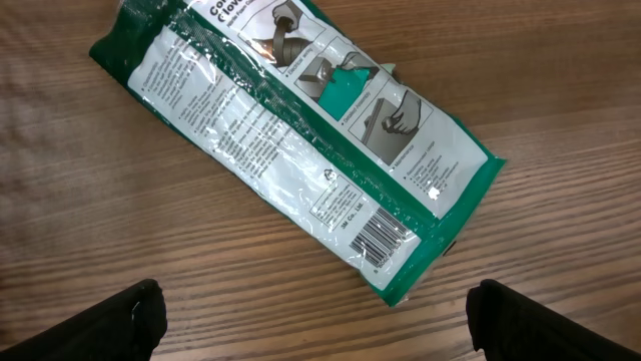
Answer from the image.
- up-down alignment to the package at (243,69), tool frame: 4.4cm up
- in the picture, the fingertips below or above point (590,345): above
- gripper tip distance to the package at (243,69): 16.7cm
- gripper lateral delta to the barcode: 4.5cm right
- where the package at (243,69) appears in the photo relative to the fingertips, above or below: above
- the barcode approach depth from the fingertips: 12.1cm
